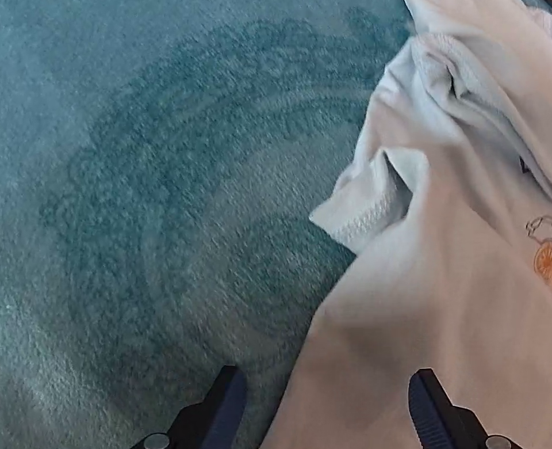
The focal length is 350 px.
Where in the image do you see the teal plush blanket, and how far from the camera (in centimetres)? column 59, row 163, 10.7 centimetres
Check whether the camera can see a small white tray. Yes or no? no
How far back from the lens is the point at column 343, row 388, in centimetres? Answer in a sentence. From the lens, the point at column 343, row 388 is about 12.3 centimetres away.
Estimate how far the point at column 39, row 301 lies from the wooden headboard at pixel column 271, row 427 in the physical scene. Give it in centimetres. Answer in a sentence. I don't see a wooden headboard.
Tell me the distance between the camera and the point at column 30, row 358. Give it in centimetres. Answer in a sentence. The distance from the camera to the point at column 30, row 358 is 9.8 centimetres.
